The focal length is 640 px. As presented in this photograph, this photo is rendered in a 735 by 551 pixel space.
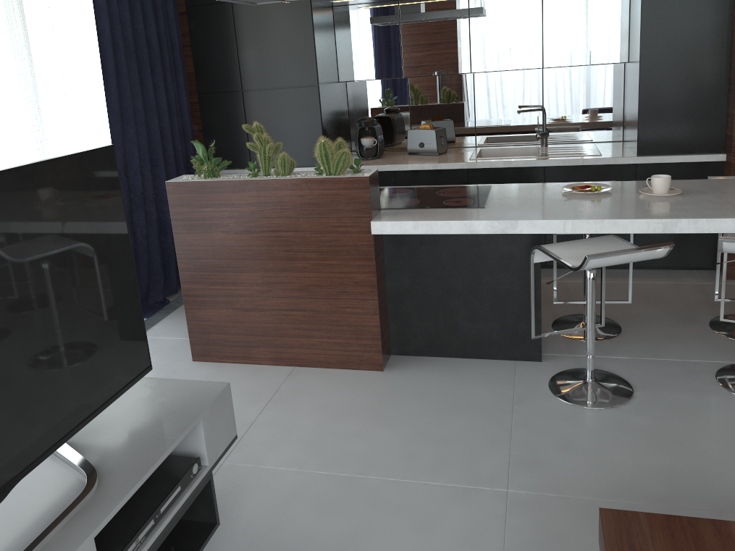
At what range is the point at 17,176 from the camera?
4.81ft

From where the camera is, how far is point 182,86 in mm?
4422

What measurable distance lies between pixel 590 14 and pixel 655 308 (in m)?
2.01

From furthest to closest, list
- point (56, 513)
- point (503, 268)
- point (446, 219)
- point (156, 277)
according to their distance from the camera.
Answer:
point (156, 277), point (503, 268), point (446, 219), point (56, 513)

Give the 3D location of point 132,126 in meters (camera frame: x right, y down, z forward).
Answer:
(-1.46, -0.92, 3.89)

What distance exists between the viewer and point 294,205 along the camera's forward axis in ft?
9.78

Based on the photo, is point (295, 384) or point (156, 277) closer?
point (295, 384)

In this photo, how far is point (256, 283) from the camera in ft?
10.4

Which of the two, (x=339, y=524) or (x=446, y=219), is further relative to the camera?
(x=446, y=219)

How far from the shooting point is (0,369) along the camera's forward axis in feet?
4.77

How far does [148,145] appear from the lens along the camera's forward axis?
405cm

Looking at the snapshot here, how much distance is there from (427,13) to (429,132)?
842 mm

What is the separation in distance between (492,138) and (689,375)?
244 centimetres

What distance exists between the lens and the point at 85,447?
70.6 inches

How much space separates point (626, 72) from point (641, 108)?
641 mm

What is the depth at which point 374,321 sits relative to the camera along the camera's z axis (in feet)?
10.1

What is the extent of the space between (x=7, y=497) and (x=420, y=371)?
1.90 m

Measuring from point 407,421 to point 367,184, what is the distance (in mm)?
1037

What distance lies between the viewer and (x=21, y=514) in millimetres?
1547

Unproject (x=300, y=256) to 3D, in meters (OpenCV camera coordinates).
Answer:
(-0.32, -0.09, 3.06)

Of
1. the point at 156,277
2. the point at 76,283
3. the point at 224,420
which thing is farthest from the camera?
the point at 156,277

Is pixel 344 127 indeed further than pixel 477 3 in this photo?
Yes

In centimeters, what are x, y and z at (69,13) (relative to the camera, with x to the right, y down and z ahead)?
(-164, -143, 339)
